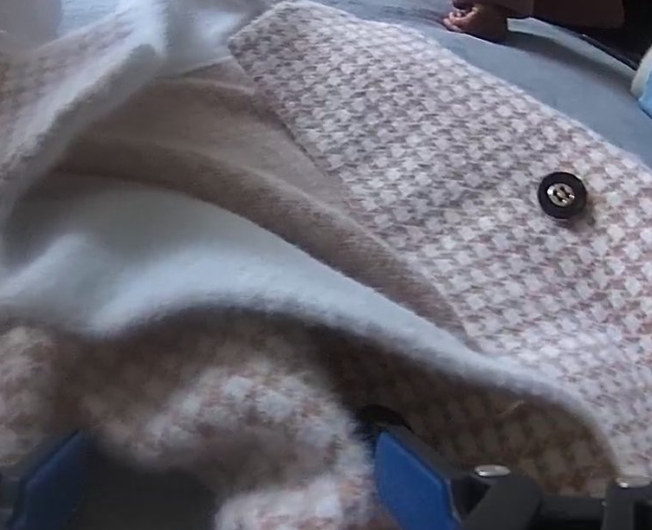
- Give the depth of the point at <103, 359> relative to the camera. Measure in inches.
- 7.5 inches
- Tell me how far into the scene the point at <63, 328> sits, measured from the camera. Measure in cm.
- 18.9 centimetres
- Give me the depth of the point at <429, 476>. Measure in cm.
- 11.3 centimetres
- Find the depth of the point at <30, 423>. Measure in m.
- 0.171 metres
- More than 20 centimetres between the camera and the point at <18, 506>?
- No
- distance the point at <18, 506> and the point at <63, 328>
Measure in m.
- 0.103 metres
